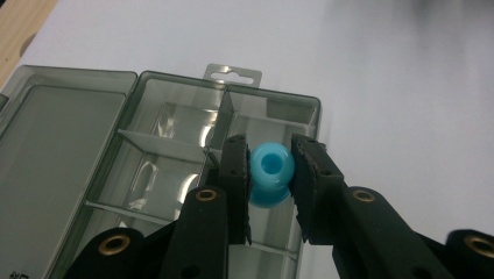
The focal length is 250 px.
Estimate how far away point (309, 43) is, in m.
0.238
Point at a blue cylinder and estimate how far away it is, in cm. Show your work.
Pixel: (272, 158)
Edge pixels: (271, 206), (273, 143)
Span in the image = √((273 − 271)² + (206 − 143)²) = 63 px
Physical span ≈ 2.5 cm
Depth = focal length × physical span ÷ span in the image = 250 × 2.5 ÷ 63 = 9.9 cm
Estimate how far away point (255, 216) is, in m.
0.183
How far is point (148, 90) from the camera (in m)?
0.197
